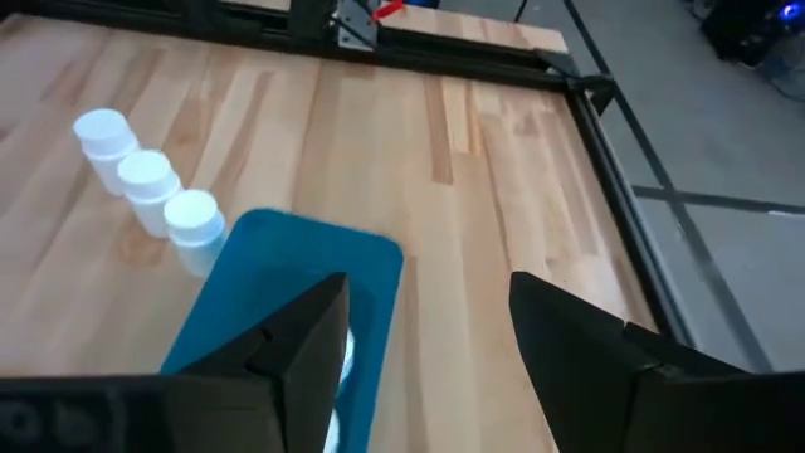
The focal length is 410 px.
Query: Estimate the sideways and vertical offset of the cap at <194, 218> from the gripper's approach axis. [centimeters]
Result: left by 15.8 and down by 4.3
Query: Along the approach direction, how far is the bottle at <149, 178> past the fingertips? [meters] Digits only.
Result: 0.200
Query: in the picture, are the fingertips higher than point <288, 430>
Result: yes
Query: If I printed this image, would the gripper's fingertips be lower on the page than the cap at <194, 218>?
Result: yes
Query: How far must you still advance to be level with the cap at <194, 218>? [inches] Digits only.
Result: 7.0
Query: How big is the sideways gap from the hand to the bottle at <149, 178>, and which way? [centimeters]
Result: left by 19.8
